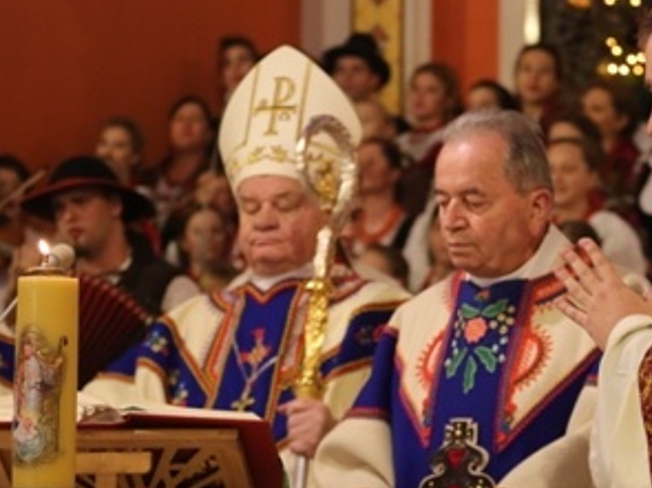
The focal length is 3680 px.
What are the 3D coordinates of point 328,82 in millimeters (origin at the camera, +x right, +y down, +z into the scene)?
(6, -411, 9375)

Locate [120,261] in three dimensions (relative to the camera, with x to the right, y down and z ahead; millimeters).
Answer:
(-701, 60, 12563)

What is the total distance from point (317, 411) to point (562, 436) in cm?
53

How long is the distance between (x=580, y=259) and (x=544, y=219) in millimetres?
1834

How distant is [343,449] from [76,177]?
181 inches

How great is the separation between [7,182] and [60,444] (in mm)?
10997

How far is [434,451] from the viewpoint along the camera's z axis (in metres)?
7.82

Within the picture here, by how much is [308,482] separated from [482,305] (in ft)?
2.21

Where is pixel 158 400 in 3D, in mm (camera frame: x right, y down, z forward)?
(-408, 381, 8952)

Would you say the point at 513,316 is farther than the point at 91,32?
No

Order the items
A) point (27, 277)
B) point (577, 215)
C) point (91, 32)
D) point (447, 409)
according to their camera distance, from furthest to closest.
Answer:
point (91, 32)
point (577, 215)
point (447, 409)
point (27, 277)

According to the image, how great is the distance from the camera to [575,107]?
759 inches

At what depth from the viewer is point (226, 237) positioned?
47.6 feet

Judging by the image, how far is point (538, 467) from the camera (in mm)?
7350

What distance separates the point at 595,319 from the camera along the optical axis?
5.96 m

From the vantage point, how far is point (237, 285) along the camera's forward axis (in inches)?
365

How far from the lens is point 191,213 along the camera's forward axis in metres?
15.0

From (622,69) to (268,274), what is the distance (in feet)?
32.1

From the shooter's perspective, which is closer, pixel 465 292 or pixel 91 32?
pixel 465 292

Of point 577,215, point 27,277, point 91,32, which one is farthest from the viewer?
point 91,32

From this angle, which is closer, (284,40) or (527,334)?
(527,334)

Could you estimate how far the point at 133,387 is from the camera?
9.09 metres

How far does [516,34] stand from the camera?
21.8m
